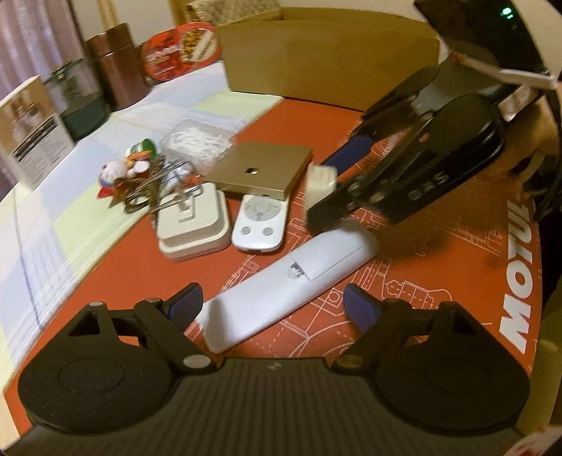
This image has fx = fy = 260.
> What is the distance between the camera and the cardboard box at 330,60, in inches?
11.6 in.
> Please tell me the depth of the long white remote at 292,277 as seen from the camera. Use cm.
17.6 cm.
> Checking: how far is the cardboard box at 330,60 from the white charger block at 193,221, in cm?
27.3 cm.
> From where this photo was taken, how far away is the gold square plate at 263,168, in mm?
249 mm.
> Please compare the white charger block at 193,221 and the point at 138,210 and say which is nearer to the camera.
The white charger block at 193,221.
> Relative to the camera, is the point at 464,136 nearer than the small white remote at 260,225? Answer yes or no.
Yes.
